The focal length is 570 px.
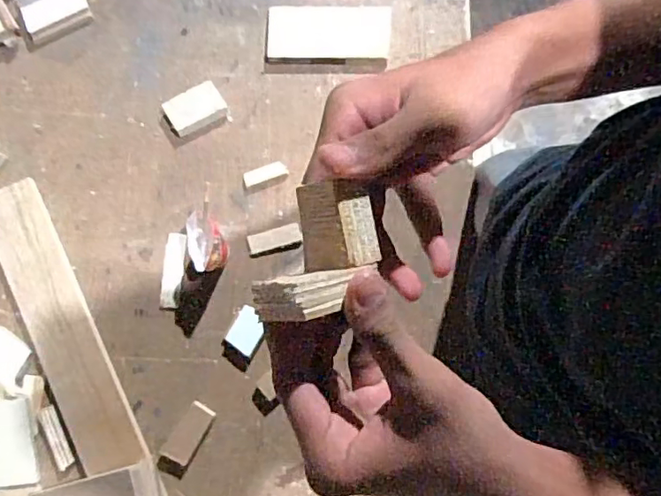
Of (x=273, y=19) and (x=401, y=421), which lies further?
(x=273, y=19)

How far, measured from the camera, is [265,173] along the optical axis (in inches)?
27.28

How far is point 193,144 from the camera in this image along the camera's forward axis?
0.70 m

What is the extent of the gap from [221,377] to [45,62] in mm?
456

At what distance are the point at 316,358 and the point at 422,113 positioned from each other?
12.7 cm

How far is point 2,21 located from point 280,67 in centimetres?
34.6

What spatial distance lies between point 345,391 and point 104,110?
0.56 meters

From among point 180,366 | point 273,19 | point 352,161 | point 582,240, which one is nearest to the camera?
point 352,161

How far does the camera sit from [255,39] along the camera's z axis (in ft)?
2.41

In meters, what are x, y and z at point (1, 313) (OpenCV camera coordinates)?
(-0.396, 0.079, 0.661)

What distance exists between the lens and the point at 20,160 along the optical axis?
2.282ft

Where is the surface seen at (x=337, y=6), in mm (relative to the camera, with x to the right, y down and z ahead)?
(7, -299, 735)

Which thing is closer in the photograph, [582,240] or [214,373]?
[582,240]

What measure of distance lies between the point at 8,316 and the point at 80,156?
8.39 inches

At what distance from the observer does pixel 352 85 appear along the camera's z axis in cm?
27.8

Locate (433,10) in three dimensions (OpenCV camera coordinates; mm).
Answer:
(127, -295, 740)

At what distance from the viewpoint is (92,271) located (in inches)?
26.24

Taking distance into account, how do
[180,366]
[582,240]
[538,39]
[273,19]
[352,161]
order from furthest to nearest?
1. [273,19]
2. [180,366]
3. [582,240]
4. [538,39]
5. [352,161]

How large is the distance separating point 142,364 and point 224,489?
6.74 inches

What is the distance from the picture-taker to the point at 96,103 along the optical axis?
713 mm

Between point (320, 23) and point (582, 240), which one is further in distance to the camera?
point (320, 23)

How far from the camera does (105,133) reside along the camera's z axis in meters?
0.71

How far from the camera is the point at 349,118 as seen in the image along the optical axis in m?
0.28
